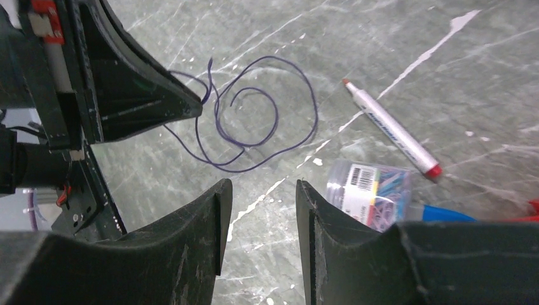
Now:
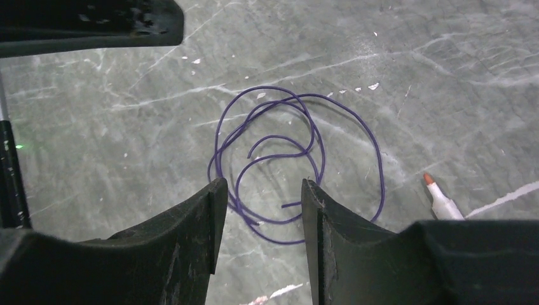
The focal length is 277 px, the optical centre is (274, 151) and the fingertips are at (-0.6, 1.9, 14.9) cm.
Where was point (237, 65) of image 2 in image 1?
[216, 53]
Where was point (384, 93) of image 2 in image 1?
[309, 38]
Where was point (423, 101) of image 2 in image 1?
[335, 34]
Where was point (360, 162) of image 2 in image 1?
[304, 87]
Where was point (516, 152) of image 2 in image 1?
[400, 46]
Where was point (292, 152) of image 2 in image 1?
[260, 96]
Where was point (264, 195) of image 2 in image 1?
[249, 129]
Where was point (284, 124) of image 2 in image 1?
[252, 80]
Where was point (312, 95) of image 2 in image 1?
[266, 55]
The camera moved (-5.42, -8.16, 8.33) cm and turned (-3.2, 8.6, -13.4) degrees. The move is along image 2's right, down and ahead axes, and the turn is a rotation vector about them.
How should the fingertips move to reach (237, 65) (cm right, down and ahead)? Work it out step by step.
Same point in image 1: (216, 53)
Lens distortion: small
Without the rotation = (216, 53) rotated by (3.2, -8.6, 13.4) degrees = (198, 15)
Parallax in y = 15 − 65 = -50 px
Pixels from centre = 15 − 151 = -136 px
Depth = (focal length × move down − pixels from centre × move ahead) / parallax = (277 × (-8.16) − (-136) × 8.33) / (-50) = (-2260.32 − (-1132.88)) / (-50) = -1127.44 / (-50) = 22.5 cm
Right of the camera = (x − centre x) × depth / focal length = (237 − 274) × 22.5 / 277 = -3.0 cm
Down from the camera = (y − centre y) × depth / focal length = (65 − 151) × 22.5 / 277 = -7.0 cm
Offset = (right, down, depth) − fingertips = (-3.0, -7.0, 22.5) − (-0.6, 1.9, 14.9) = (-2.4, -8.9, 7.6) cm
If I closed now, would that point be between the fingertips? no
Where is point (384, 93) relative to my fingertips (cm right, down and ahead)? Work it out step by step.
Same point in image 1: (309, 38)
Lens distortion: small
Without the rotation = (309, 38) rotated by (3.2, -8.6, 13.4) degrees = (295, 28)
Parallax in x = 295 − 384 = -89 px
Pixels from centre = 295 − 274 = 21 px
Depth = (focal length × move right − pixels from centre × move ahead) / parallax = (277 × (-5.42) − 21 × 8.33) / (-89) = (-1501.34 − 174.93) / (-89) = -1676.27 / (-89) = 18.8 cm
Right of the camera = (x − centre x) × depth / focal length = (384 − 274) × 18.8 / 277 = 7.5 cm
Down from the camera = (y − centre y) × depth / focal length = (93 − 151) × 18.8 / 277 = -3.9 cm
Offset = (right, down, depth) − fingertips = (7.5, -3.9, 18.8) − (-0.6, 1.9, 14.9) = (8.1, -5.8, 3.9) cm
If I closed now, would that point be between the fingertips? no
